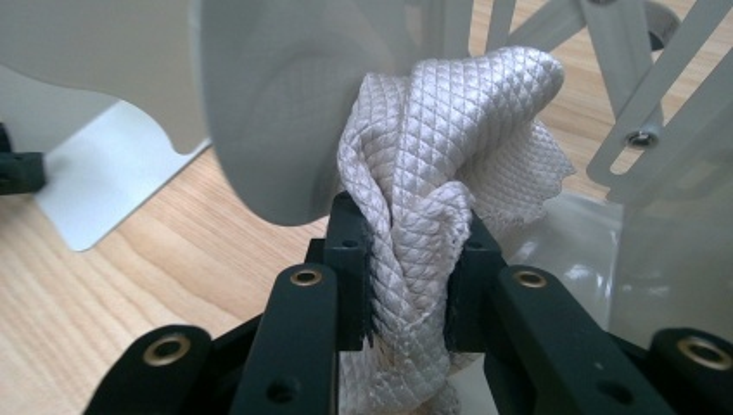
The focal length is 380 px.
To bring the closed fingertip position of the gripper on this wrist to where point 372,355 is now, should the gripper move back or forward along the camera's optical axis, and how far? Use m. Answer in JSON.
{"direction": "back", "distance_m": 0.023}

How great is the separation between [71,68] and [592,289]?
22.3 cm

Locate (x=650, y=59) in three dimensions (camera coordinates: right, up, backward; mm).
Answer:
(92, 48, -120)

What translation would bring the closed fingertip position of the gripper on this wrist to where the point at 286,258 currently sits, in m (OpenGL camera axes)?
(-0.048, -0.018, -0.071)

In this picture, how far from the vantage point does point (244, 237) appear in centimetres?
19.2

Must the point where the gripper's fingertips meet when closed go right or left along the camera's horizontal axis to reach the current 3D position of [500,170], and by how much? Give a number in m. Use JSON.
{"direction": "right", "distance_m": 0.029}

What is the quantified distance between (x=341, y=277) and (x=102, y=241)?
0.187 meters

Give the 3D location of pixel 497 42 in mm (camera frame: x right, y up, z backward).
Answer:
(44, 56, -126)

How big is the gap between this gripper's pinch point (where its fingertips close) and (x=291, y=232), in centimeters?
9.0

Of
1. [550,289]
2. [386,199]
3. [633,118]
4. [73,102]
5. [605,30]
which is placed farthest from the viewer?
[73,102]

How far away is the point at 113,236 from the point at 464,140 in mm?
202

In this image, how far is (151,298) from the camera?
183 millimetres

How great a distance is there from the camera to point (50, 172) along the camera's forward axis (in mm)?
232

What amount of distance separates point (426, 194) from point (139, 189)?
0.195 metres

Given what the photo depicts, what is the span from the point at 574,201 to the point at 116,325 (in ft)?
0.745

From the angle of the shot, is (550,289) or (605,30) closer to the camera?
(550,289)

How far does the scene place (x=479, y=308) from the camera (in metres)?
0.080

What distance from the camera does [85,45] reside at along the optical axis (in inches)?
5.44

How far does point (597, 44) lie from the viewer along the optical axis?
12.1 cm

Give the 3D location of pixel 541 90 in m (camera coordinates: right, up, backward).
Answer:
(0.042, 0.028, -0.089)

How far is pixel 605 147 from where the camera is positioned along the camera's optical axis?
15.4 cm

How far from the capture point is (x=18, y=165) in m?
0.205

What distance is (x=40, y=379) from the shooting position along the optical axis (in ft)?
0.562

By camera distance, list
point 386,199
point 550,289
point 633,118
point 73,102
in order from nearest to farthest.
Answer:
1. point 550,289
2. point 386,199
3. point 633,118
4. point 73,102

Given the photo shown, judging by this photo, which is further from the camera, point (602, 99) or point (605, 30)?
point (602, 99)

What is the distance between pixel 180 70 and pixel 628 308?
0.734 ft

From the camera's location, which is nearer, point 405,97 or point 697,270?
point 405,97
